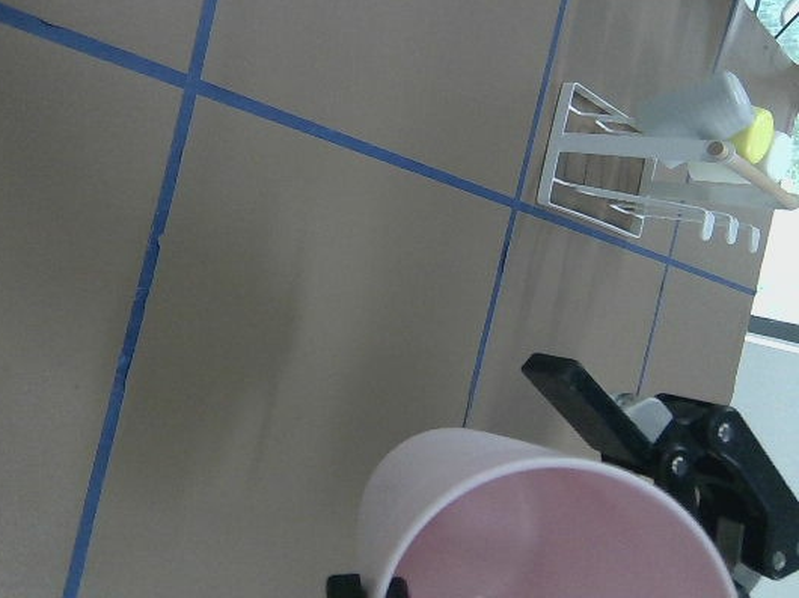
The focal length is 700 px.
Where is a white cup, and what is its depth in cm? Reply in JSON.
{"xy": [469, 484], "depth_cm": 19.8}
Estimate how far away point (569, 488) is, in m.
0.245
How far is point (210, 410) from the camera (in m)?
0.505
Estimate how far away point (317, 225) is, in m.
0.545
